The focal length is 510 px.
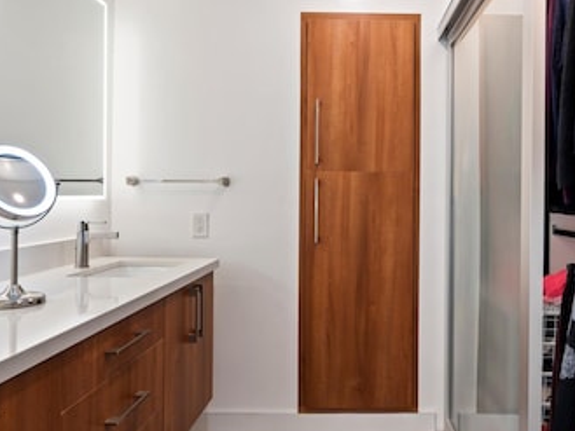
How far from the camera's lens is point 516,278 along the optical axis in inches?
57.6

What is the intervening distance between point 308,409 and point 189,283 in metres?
1.00

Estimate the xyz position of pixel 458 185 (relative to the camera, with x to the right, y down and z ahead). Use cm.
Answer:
(82, -14, 231)

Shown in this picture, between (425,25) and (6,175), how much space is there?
202 centimetres

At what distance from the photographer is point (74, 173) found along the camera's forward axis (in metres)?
2.50

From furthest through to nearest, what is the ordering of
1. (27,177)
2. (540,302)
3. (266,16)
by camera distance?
1. (266,16)
2. (27,177)
3. (540,302)

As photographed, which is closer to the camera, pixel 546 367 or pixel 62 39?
pixel 546 367

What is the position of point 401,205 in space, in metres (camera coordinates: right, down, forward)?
(0.61, -0.06, 2.63)

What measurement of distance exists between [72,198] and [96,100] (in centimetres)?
52

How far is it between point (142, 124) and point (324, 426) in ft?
6.05

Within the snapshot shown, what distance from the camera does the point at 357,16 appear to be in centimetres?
263

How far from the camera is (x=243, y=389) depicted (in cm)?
275

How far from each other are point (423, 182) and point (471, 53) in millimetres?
750

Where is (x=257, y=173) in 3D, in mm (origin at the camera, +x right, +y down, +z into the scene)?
(-138, -223, 2718)

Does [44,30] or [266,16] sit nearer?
[44,30]

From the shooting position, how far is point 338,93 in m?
2.64

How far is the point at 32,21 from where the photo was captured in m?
2.17

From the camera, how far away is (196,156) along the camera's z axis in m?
2.76

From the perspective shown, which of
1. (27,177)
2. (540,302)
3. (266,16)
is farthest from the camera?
(266,16)

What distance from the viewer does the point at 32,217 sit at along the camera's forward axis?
1727mm

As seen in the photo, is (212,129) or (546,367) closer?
(546,367)

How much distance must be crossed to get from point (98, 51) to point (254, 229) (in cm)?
117

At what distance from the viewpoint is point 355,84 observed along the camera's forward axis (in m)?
2.63
